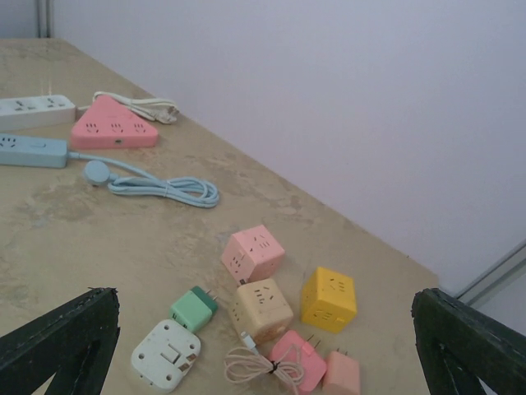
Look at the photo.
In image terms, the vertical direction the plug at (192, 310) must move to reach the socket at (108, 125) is up.
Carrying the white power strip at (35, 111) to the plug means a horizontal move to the right in the frame.
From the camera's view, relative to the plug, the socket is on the left.
